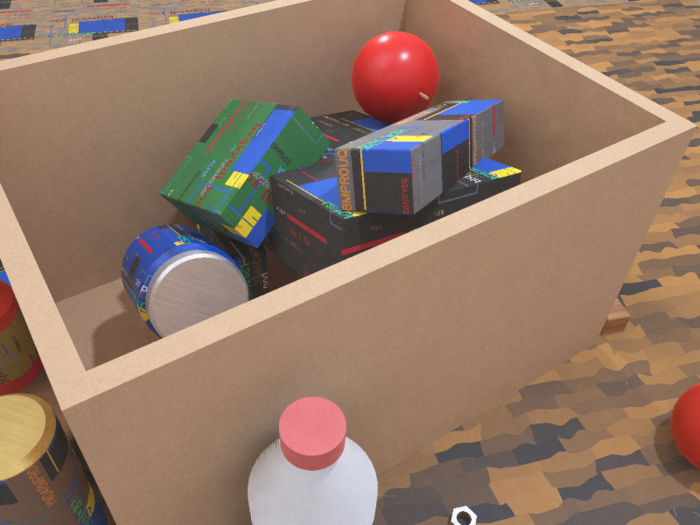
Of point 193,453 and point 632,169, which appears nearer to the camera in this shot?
point 193,453

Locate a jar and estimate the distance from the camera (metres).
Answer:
[179,278], 0.425 metres

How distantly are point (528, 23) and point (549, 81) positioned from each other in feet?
2.037

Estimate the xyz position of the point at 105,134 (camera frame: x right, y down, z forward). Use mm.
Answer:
(-190, -100, 507)

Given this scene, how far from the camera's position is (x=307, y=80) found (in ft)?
1.919

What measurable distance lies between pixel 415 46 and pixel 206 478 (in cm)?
36.4

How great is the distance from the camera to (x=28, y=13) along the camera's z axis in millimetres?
2624

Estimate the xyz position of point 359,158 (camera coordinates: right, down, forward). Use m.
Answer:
(0.005, -0.059, 0.373)

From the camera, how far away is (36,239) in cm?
52.9

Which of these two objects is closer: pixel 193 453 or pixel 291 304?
pixel 291 304

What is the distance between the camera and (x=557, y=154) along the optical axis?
50.9cm

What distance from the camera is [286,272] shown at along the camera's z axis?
615mm

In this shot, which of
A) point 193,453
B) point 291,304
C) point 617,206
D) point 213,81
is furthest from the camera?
point 213,81

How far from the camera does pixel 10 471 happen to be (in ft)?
1.070

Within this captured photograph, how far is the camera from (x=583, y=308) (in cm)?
50.2

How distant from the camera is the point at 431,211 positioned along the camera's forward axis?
41.8 cm

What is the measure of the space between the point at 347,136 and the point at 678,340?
34.1cm

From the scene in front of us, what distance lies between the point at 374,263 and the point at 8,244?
178mm
